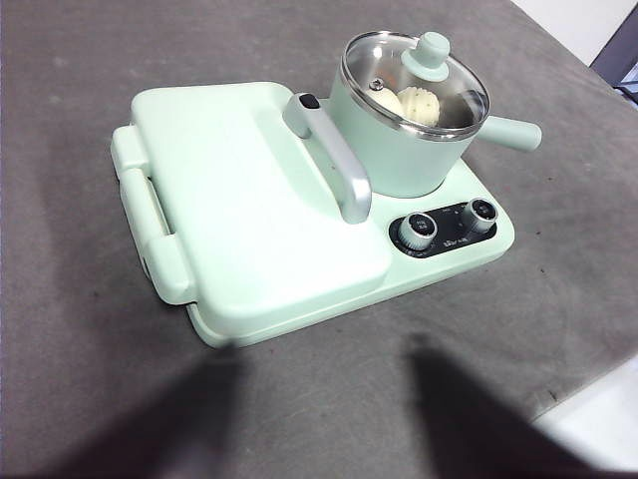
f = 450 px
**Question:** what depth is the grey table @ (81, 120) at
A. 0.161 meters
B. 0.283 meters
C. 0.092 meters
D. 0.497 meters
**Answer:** D

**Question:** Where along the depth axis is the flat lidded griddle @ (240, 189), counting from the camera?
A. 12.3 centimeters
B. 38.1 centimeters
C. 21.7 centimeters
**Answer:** B

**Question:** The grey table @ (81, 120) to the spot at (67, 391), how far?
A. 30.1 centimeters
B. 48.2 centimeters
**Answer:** A

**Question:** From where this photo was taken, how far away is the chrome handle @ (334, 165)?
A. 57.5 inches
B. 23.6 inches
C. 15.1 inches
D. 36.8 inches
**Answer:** C

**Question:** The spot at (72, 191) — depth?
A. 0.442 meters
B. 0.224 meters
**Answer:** A

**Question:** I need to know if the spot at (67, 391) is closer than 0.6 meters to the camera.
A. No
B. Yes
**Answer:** B

